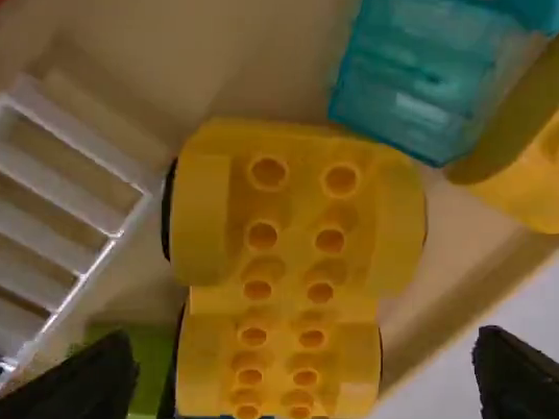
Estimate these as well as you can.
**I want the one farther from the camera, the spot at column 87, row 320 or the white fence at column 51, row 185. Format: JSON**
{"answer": "spot at column 87, row 320"}

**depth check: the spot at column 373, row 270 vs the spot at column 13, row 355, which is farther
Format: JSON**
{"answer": "spot at column 13, row 355"}

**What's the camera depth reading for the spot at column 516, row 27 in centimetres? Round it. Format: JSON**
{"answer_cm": 9}

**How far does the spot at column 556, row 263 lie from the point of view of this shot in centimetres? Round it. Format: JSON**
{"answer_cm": 13}

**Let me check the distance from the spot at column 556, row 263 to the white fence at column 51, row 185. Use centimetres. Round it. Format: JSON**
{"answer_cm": 16}

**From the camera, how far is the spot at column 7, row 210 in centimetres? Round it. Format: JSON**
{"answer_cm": 11}

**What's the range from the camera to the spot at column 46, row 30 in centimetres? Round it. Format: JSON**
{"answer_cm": 10}

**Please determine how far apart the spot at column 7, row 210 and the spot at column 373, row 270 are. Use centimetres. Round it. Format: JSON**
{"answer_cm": 10}

